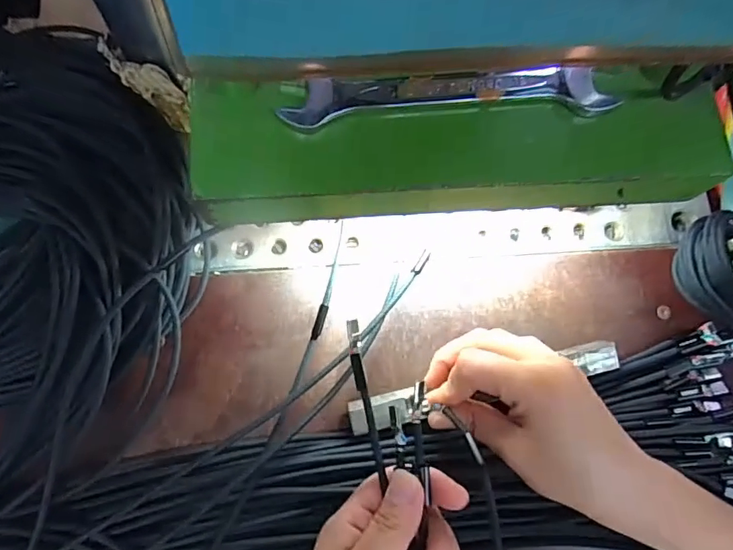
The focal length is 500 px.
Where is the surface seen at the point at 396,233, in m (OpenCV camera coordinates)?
(0.021, -0.030, 0.359)

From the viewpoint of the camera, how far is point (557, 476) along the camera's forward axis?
10.13 inches

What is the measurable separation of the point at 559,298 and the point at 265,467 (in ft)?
0.75

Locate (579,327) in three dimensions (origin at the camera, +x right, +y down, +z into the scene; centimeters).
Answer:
(14.8, 3.6, 34.9)

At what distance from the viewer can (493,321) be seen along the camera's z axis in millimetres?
346

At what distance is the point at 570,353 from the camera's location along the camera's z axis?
1.079 ft

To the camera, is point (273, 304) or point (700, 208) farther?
point (700, 208)

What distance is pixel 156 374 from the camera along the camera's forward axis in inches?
12.15

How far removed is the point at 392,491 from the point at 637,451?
137mm

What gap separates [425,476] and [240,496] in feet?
0.36

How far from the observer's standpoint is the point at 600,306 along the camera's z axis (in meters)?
0.35

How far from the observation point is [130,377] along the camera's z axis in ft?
0.99

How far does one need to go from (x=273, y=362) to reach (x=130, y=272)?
10.6 centimetres

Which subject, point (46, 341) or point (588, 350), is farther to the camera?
point (588, 350)

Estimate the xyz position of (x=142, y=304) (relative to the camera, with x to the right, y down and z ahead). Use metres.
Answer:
(-0.139, 0.019, 0.304)

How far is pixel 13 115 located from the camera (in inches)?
12.11

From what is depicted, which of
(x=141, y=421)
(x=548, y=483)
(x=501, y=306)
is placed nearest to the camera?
(x=548, y=483)

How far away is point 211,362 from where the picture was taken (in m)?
0.32

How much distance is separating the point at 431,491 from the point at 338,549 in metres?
0.05

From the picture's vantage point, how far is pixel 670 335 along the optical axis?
0.35 meters

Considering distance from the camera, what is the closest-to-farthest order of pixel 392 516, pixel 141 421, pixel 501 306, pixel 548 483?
pixel 392 516
pixel 548 483
pixel 141 421
pixel 501 306

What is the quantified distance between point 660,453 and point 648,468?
0.07m

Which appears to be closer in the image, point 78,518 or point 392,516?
point 392,516
